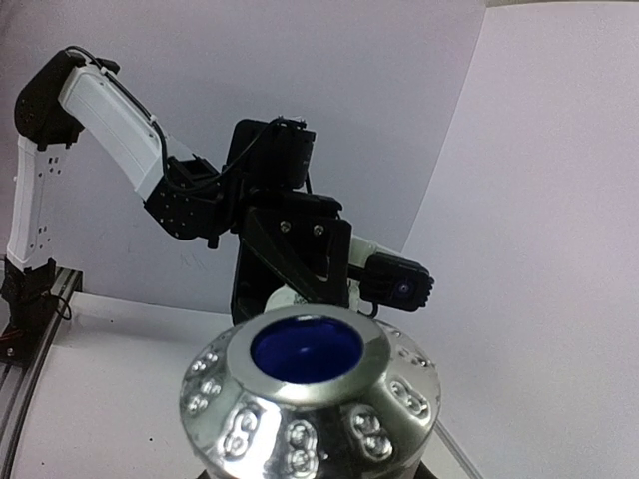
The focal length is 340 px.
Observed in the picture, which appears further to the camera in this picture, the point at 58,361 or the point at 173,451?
the point at 58,361

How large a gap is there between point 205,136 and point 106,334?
423 millimetres

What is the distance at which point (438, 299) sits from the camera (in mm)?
728

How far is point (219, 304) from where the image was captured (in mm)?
774

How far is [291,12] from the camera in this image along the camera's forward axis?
1.843ft

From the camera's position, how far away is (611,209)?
1.301 feet

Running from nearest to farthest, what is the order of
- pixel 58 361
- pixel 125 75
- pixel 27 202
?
pixel 27 202
pixel 58 361
pixel 125 75

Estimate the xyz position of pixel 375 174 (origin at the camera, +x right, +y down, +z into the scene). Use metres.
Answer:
(0.145, -0.151, 0.767)

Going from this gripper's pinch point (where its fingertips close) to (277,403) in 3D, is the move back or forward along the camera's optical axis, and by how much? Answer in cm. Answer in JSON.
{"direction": "back", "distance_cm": 4.4}

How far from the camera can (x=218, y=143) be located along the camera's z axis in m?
0.630

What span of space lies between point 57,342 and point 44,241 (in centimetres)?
20.4

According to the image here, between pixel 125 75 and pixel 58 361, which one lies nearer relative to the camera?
pixel 58 361

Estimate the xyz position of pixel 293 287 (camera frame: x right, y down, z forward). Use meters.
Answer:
(-0.010, 0.024, 0.172)

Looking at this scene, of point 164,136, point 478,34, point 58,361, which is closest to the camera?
point 164,136

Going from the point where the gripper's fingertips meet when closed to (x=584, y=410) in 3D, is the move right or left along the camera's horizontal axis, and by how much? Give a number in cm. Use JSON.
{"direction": "right", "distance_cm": 41.8}

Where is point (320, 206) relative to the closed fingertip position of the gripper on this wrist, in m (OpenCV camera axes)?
(0.004, -0.074, 0.136)

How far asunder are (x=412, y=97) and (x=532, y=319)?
1.747ft

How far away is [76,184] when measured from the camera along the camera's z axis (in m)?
0.565

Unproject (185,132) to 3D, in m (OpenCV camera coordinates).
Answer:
(-0.240, -0.204, 0.601)

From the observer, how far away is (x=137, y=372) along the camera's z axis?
0.502 m

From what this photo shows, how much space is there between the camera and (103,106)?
29.1 centimetres

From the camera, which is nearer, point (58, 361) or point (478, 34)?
point (58, 361)

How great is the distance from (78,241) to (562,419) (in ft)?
3.153

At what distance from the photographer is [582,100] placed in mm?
447

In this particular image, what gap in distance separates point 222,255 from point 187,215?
1.454ft

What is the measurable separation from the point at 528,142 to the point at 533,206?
13.0 centimetres

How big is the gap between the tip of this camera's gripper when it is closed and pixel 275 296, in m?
0.098
